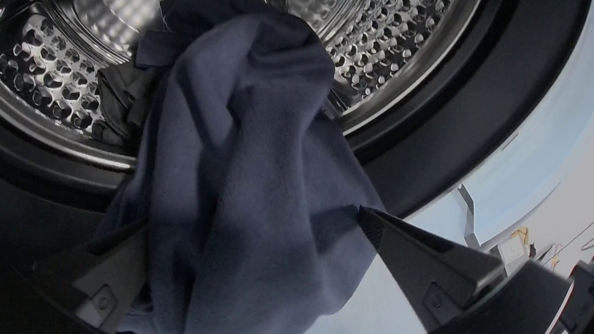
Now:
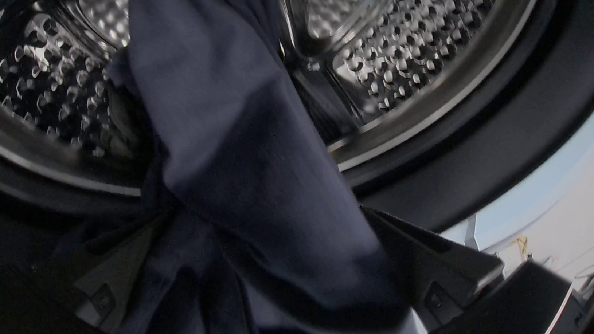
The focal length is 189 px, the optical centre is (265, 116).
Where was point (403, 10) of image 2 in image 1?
[379, 5]
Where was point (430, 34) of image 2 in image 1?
[405, 25]
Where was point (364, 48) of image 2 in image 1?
[345, 44]
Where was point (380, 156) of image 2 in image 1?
[360, 134]
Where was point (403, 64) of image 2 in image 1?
[381, 55]
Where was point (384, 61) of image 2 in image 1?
[364, 54]
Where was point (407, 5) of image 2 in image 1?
[383, 0]
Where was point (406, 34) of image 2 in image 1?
[383, 27]
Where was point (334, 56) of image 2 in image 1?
hidden
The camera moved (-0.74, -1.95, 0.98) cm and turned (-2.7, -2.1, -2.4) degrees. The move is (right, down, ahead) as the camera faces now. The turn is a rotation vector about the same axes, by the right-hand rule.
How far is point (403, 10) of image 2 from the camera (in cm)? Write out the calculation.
In image 1: (379, 5)
Lens distortion: too large to triangulate
Depth by eye ≈ 20.7 cm
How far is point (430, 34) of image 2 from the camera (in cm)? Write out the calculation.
In image 1: (405, 25)
Lens distortion: too large to triangulate
Depth by eye ≈ 17.6 cm
